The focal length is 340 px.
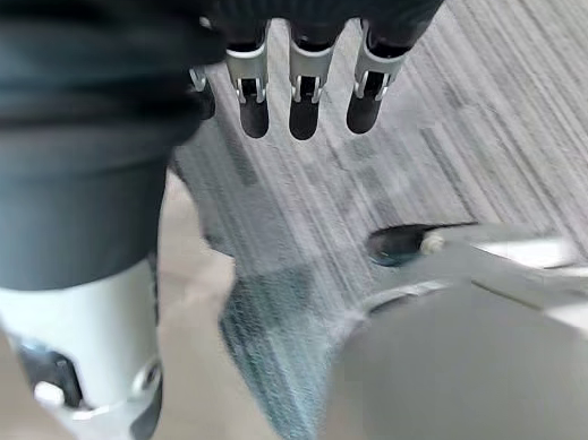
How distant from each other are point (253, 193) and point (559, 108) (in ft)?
1.71

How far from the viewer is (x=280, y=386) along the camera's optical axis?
554 millimetres

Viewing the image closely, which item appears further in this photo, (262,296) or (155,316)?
(262,296)

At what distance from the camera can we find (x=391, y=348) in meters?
0.14

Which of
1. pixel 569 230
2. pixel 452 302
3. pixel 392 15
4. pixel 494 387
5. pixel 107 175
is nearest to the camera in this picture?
pixel 107 175

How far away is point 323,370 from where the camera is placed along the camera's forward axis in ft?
1.82

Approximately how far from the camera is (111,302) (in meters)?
0.07

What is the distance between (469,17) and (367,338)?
0.65 meters

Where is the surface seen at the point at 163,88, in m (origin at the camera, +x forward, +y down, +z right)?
(0.054, -0.021, -0.021)

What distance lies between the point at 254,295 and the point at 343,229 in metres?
0.18

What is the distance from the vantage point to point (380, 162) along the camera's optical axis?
0.57 metres

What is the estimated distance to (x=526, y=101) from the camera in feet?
1.88

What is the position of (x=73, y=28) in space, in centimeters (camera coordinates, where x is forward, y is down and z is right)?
(4.2, -2.4, -2.8)

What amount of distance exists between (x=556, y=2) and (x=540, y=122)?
0.22m

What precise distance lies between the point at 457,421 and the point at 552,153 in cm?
60.6

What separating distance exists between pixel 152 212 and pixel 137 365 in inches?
1.45

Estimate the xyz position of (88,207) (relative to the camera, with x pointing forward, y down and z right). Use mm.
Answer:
(55, -2, -34)

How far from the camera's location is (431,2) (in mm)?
78

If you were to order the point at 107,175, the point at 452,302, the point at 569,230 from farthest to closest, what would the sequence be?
the point at 569,230 → the point at 452,302 → the point at 107,175

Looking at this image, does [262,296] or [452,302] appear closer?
[452,302]

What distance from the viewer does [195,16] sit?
0.170 ft

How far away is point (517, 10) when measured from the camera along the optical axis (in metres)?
0.59

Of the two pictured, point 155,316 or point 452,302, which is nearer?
point 155,316
